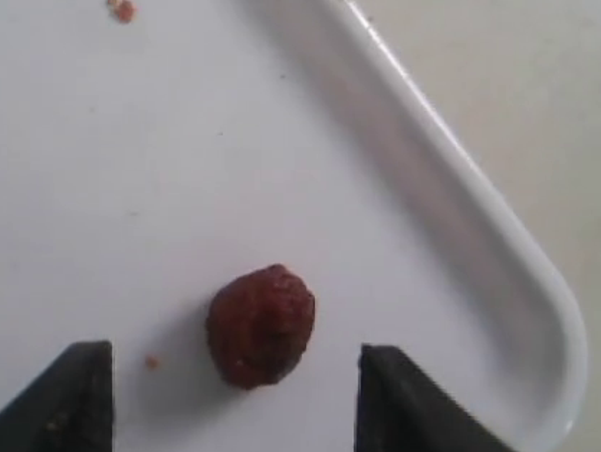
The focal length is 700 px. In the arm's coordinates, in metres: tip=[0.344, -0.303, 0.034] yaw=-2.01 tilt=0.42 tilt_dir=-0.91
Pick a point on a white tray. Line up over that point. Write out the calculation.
White tray: pixel (17, 174)
Spot straight below the gripper: (210, 355)
Error right in the image ~ -0.041 m
Error up in the image ~ 0.040 m
Image right, in the arm's axes = (cos(yaw), sin(yaw)) = (cos(-2.01), sin(-2.01)) = (-0.425, -0.905)
Image up, in the arm's axes = (-sin(yaw), cos(yaw)) = (0.905, -0.425)
Move = error right * image right + error up * image up = -0.041 * (-0.425, -0.905) + 0.040 * (0.905, -0.425) = (0.054, 0.020) m
New position = tip + move = (0.344, -0.303) + (0.054, 0.020) = (0.398, -0.283) m
Length of the move = sqrt(0.054**2 + 0.020**2) = 0.058 m
Already lined up (within 0.02 m)? 0.058 >= 0.02, so no
